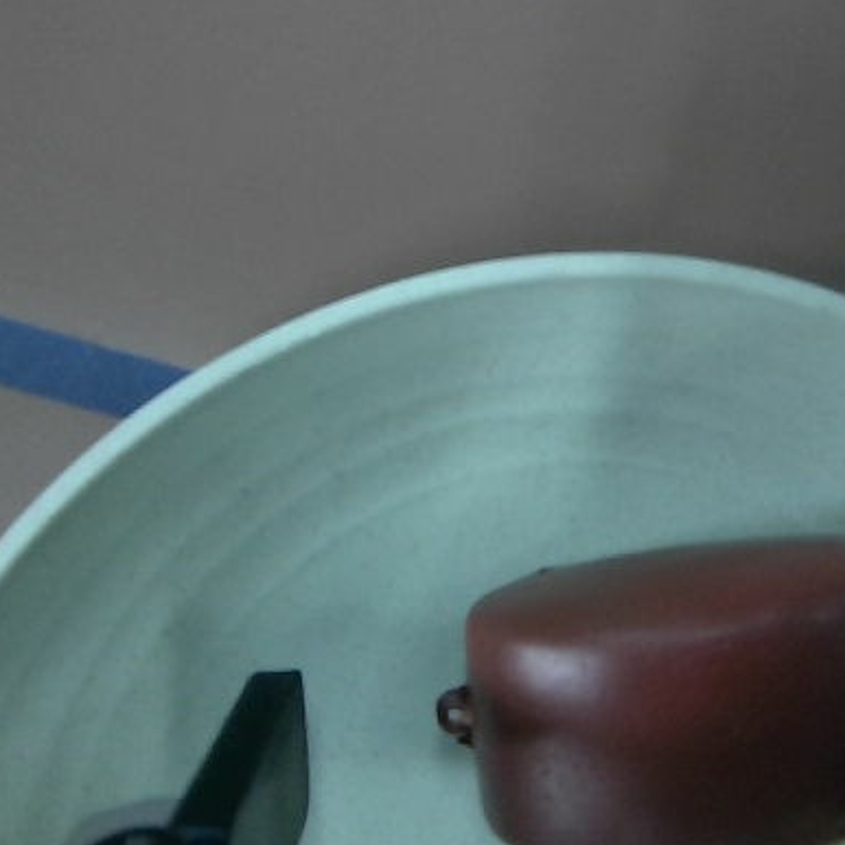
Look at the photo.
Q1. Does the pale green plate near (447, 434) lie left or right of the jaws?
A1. Left.

